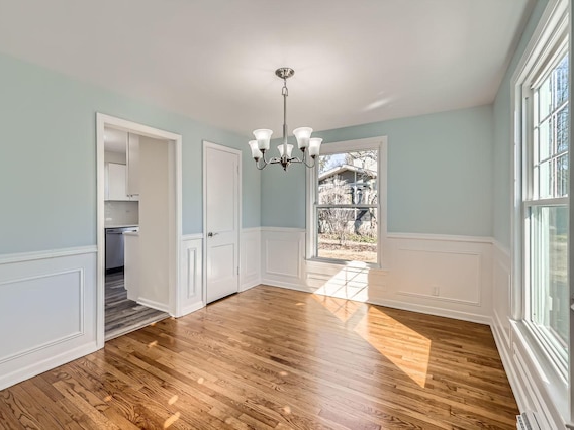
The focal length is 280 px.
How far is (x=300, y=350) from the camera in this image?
266cm

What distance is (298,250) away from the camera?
4565 millimetres

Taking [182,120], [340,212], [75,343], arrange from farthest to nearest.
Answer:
[340,212]
[182,120]
[75,343]

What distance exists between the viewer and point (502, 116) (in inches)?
104

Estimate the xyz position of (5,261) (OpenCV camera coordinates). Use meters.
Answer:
(-2.12, 0.35, 2.09)

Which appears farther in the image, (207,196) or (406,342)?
(207,196)

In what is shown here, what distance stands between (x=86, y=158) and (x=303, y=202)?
2889 mm

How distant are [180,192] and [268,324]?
1.91 m

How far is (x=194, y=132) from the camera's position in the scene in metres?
3.70

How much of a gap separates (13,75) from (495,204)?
4489mm

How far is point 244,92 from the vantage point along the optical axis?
286 centimetres

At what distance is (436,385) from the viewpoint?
214cm

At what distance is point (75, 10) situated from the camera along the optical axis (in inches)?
65.4

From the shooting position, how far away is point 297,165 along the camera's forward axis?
14.9ft

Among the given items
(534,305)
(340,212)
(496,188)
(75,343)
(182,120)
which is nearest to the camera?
(534,305)

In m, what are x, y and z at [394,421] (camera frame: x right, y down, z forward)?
(0.66, 1.28, 1.78)

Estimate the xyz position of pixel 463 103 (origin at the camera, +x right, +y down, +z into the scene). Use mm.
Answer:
(1974, -1254, 3245)

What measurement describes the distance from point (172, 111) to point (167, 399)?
294 cm

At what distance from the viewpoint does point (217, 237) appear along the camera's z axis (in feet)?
13.4

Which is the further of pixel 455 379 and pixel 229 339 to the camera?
pixel 229 339

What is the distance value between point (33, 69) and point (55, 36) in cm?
57

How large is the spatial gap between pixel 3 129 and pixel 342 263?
3.87 meters

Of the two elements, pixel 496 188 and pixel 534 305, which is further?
pixel 496 188
